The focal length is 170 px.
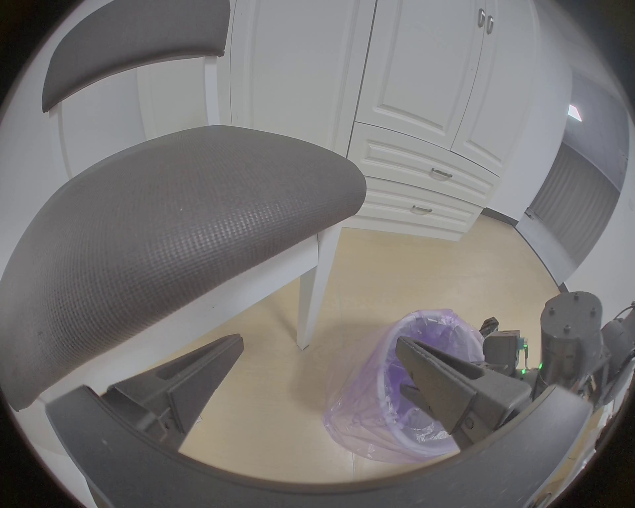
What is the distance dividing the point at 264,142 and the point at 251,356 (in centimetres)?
45.3

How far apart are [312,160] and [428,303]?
65.3 centimetres

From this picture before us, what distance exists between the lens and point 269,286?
0.425 ft

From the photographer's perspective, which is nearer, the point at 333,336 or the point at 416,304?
the point at 333,336

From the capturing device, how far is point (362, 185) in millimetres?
106

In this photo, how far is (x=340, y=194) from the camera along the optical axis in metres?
0.09

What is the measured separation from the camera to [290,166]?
10.0 cm

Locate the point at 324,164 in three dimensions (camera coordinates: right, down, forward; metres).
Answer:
(0.005, -0.063, 0.110)

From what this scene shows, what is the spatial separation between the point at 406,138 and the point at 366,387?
69.6cm

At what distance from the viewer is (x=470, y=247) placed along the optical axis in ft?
2.80

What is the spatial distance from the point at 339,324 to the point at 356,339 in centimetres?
6.5

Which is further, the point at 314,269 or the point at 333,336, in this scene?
the point at 333,336

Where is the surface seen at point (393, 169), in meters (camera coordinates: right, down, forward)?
(0.287, -0.322, 0.572)

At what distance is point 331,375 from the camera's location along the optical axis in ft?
1.24

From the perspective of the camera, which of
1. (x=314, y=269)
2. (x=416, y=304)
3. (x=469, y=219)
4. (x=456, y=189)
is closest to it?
(x=314, y=269)

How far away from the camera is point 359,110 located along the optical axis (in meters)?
0.43

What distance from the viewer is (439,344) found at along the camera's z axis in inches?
10.35

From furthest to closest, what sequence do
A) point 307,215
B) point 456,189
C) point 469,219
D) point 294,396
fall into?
point 469,219, point 456,189, point 294,396, point 307,215

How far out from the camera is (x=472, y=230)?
40.12 inches

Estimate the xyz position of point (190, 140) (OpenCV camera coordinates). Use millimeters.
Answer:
(-151, -138, 152)

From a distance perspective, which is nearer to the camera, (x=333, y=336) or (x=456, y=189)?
(x=333, y=336)

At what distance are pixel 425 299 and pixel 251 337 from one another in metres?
0.60

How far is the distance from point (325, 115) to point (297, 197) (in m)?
0.55
